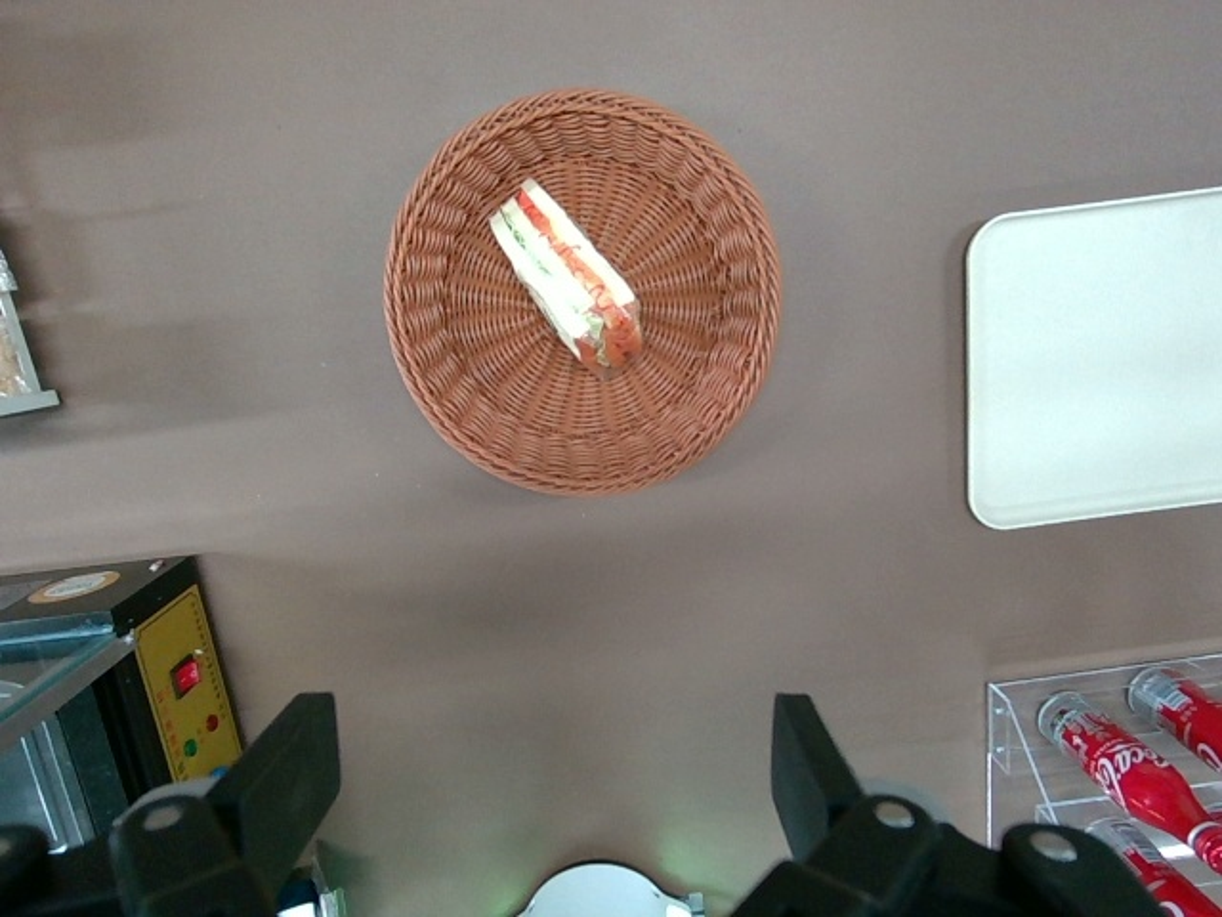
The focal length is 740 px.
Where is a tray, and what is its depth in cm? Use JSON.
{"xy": [1096, 363], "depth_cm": 62.1}
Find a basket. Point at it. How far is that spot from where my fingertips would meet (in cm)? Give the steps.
Where the fingertips would meet: at (561, 705), depth ≈ 16.3 cm
Basket: at (667, 400), depth ≈ 60.4 cm
Forward = object depth - fingertip depth = 60.4 - 16.3 = 44.1 cm
Right of the fingertips ≈ 5.4 cm
Down from the fingertips ≈ -10.8 cm
Straight-line distance = √(forward² + right² + down²) = √(44.1² + 5.4² + (-10.8)²) = 45.7 cm
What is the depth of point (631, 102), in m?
0.515
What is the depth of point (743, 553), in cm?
65.5
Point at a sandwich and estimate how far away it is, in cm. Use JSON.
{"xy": [566, 276], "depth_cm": 49.7}
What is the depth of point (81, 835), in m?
0.570
